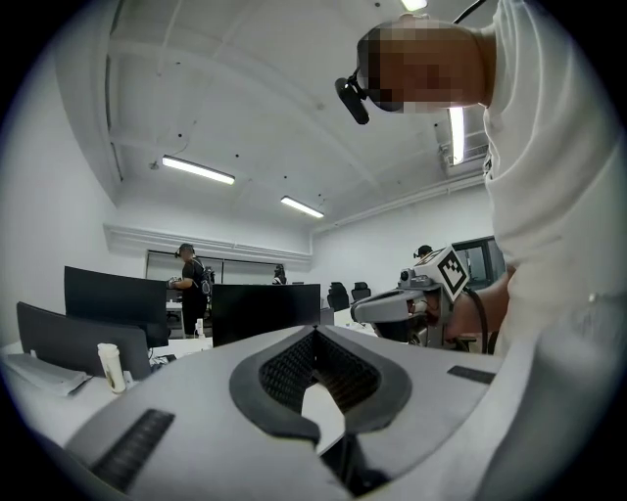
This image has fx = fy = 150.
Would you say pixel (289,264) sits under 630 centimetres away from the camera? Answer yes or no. Yes.
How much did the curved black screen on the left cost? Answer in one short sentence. I can't tell its price from the photo.
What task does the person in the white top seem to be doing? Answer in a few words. Operating hand-held grippers
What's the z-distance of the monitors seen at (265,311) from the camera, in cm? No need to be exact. 66 centimetres.
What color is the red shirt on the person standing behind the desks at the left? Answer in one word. Black
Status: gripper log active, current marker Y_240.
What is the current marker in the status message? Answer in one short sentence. The current marker is Y_240.
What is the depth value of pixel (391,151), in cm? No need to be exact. 233 centimetres.
